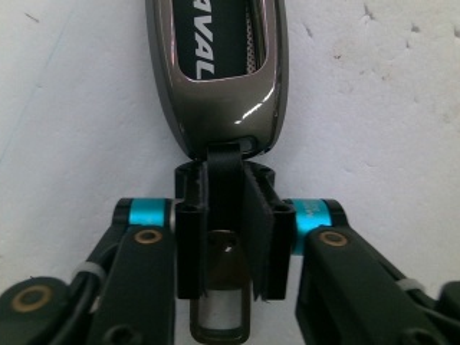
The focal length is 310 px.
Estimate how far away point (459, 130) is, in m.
0.106
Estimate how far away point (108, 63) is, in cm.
10.9
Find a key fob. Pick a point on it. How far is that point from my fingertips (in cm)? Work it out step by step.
Where the fingertips would meet: at (217, 193), depth ≈ 11.4 cm
Key fob: at (217, 39), depth ≈ 8.1 cm
Forward = object depth - fingertip depth = 8.1 - 11.4 = -3.3 cm
Right of the fingertips ≈ -0.3 cm
Down from the fingertips ≈ -4.2 cm
Straight-line distance = √(forward² + right² + down²) = √((-3.3)² + (-0.3)² + (-4.2)²) = 5.3 cm
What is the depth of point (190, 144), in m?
0.084
